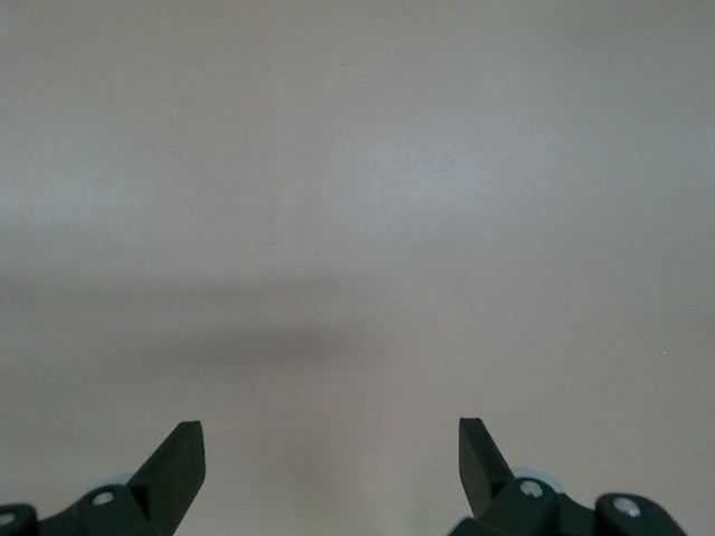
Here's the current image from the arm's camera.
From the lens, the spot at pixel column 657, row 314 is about 25 in away.
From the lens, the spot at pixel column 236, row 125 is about 24 in away.
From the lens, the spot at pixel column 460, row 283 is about 25 in away.
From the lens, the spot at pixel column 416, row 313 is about 25 in away.
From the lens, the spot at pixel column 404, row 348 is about 25 in away.
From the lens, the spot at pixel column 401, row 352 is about 25 in away.
